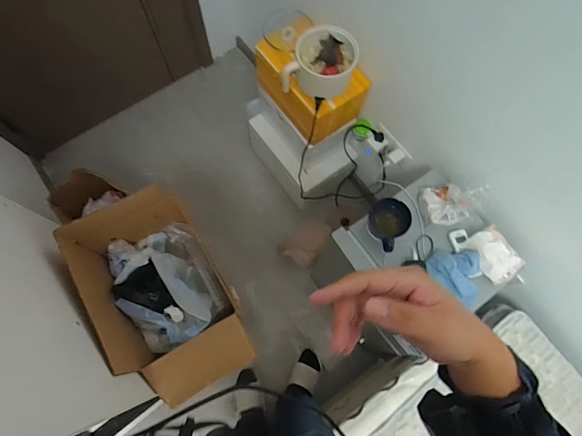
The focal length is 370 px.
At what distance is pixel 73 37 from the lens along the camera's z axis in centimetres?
159.0

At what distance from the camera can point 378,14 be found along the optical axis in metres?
1.127

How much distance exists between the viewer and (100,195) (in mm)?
1262

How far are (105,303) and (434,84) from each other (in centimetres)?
108.1

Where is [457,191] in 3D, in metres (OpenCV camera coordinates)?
(0.422, -0.066, 0.933)

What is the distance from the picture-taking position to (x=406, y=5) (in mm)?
1072

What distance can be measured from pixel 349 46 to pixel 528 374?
98.5cm

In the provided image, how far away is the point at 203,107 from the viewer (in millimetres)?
1921

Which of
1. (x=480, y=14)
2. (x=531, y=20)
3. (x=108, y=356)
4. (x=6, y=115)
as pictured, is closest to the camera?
(x=108, y=356)

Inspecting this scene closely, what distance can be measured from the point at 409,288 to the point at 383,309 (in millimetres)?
40

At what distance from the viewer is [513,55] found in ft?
2.934

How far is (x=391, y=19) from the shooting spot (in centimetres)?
111.3

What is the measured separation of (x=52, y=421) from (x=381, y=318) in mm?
828

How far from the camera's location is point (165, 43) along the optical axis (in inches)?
68.38

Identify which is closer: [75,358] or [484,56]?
[75,358]

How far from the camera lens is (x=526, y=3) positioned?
32.74 inches

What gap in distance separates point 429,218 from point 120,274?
83.6cm

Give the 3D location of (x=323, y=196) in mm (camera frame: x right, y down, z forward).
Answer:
(150, -98, 1681)

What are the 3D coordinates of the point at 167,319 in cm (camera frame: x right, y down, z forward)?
(-30.9, 25.5, 92.6)

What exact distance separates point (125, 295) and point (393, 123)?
0.968m

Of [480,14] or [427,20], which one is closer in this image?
[480,14]

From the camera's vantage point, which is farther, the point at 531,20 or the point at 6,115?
the point at 6,115

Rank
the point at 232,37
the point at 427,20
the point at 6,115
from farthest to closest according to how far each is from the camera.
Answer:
the point at 232,37
the point at 6,115
the point at 427,20
